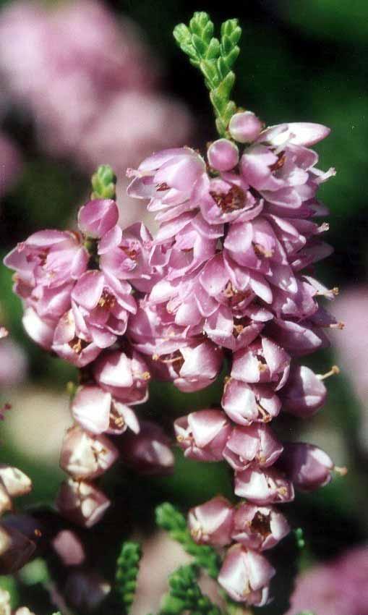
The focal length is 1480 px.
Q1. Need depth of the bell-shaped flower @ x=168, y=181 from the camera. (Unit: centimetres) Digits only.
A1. 8

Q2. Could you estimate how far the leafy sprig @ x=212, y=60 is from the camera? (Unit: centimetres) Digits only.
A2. 9

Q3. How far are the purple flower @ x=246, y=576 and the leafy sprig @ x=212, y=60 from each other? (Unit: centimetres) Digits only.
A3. 3

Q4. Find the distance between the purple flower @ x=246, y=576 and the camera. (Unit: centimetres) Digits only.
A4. 9

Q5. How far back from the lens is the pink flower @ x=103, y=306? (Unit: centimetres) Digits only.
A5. 9

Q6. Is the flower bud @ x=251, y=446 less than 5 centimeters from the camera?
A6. No

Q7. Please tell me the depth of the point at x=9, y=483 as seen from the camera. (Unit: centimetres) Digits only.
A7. 9

